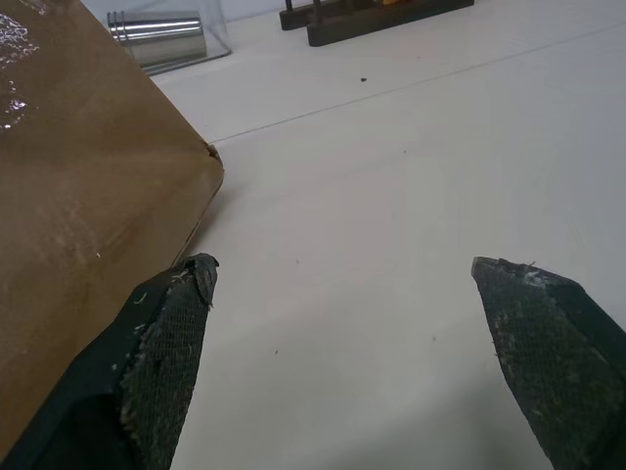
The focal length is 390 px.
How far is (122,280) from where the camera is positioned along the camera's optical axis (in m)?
0.145

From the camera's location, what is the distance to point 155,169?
174 millimetres

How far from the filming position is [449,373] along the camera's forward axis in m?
0.116

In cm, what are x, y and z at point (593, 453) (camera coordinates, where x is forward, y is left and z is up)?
(6.1, -4.5, -3.5)

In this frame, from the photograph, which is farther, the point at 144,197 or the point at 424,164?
the point at 424,164

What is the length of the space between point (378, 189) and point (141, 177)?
0.113 metres

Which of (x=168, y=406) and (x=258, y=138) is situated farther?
(x=258, y=138)

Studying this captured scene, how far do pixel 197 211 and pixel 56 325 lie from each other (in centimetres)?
8.2

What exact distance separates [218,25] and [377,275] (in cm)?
55.7

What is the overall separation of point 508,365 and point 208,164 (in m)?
0.157

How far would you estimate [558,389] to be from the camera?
6.9cm

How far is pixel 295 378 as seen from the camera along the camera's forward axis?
123 mm

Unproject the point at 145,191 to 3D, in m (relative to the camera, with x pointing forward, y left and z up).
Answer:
(0.165, 0.071, 0.020)

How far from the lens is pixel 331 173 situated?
217 millimetres

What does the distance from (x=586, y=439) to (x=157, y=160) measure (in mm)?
177

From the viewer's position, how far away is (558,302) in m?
0.070

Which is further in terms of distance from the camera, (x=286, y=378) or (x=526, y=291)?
(x=286, y=378)

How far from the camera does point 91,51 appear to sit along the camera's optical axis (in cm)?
16.1

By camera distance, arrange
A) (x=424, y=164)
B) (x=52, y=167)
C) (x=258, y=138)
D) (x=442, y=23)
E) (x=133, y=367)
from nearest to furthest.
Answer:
(x=133, y=367) → (x=52, y=167) → (x=424, y=164) → (x=258, y=138) → (x=442, y=23)

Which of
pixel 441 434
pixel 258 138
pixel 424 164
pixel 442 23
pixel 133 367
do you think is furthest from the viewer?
pixel 442 23

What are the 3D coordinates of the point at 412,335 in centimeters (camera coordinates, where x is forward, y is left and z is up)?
(13.0, -3.4, -3.2)

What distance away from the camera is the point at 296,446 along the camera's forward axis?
0.351 ft

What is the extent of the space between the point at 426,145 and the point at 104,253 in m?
0.178
